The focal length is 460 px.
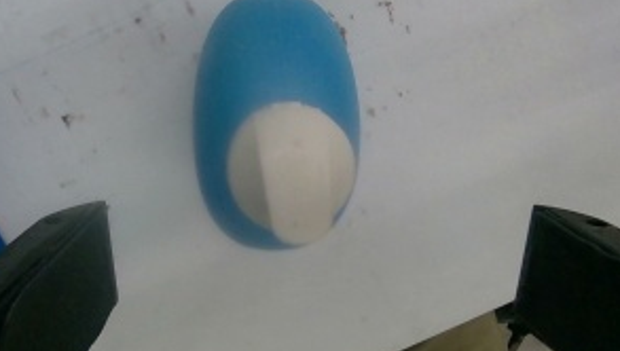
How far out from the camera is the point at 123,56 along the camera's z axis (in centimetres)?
27.3

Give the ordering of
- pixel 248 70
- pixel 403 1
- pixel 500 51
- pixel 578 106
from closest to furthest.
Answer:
pixel 248 70, pixel 403 1, pixel 500 51, pixel 578 106

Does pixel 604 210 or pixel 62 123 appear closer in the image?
pixel 62 123

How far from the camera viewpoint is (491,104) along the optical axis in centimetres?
32.8

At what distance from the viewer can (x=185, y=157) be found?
0.295m

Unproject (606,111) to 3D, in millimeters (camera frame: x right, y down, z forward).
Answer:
(209, -46, 347)

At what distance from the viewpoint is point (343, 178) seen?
11.8 centimetres

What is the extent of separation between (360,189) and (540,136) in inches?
5.29

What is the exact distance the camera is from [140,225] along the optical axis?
298mm

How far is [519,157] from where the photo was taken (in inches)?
13.46

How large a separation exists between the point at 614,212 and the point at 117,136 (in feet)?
1.208

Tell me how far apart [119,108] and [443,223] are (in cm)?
23.8

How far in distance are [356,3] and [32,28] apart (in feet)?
0.648

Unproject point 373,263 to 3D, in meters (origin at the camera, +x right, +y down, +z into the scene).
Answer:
(0.046, 0.064, 0.339)

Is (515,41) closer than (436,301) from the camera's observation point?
Yes

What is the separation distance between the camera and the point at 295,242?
0.372 ft

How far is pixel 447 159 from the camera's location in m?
0.332

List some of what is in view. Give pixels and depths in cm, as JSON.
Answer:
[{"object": "bottle", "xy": [276, 119], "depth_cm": 11.5}]
